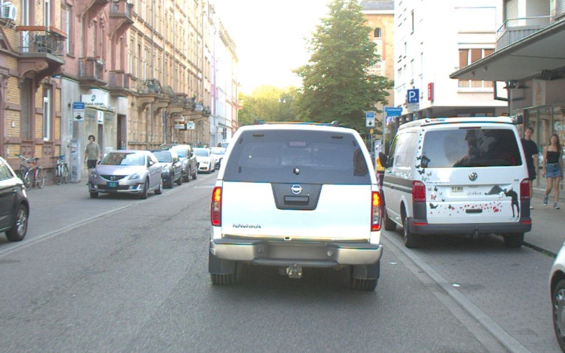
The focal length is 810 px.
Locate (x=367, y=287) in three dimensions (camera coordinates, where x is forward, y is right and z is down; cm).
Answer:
(876, 90, 113)

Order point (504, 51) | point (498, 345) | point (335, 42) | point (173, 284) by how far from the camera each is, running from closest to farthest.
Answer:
1. point (498, 345)
2. point (173, 284)
3. point (504, 51)
4. point (335, 42)

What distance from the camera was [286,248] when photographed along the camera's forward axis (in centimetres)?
793

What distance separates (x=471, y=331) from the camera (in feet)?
23.9

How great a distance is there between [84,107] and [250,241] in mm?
25972

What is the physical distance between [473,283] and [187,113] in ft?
195

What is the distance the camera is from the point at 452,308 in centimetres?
823

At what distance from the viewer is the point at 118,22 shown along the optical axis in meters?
40.7

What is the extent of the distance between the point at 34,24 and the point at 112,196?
25.8 feet

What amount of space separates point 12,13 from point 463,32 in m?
22.6

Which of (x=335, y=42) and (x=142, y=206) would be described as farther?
(x=335, y=42)

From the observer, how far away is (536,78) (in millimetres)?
23956

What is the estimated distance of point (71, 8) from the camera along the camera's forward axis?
34.0m

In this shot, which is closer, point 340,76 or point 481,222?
point 481,222

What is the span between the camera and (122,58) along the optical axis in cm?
4444

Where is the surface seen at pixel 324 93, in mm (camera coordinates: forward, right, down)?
(61349, 3185, -6011)

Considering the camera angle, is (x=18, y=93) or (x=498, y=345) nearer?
(x=498, y=345)

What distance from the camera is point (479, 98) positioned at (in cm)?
3983

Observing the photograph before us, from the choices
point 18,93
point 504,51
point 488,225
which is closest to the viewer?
point 488,225

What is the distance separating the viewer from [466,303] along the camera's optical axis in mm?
8553

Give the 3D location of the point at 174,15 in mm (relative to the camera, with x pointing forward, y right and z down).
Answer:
(64015, -8647, -12255)

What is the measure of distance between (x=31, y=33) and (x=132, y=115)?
1920 cm

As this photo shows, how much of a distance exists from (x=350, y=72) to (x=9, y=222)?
163 ft
